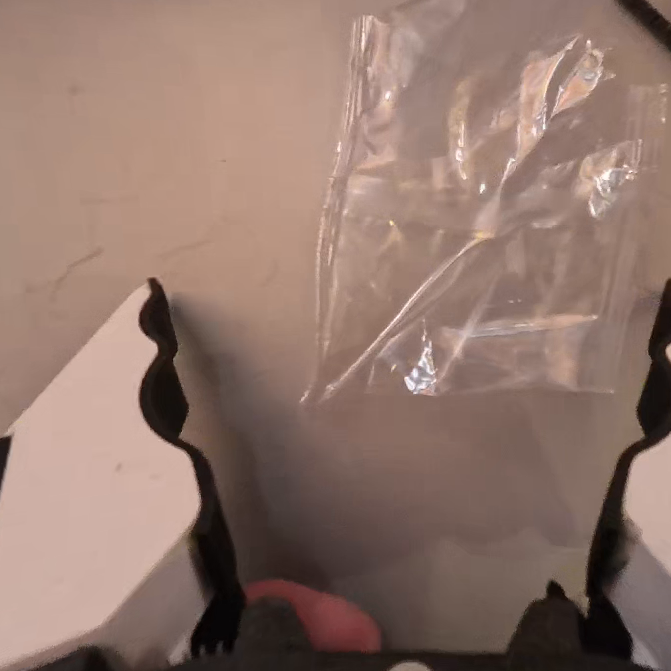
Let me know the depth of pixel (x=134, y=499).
3.1 inches
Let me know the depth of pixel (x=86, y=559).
2.8 inches
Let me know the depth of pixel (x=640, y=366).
5.2 inches
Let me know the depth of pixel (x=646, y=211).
5.3 inches
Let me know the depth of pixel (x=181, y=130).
6.4 inches
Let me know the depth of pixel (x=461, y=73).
5.9 inches
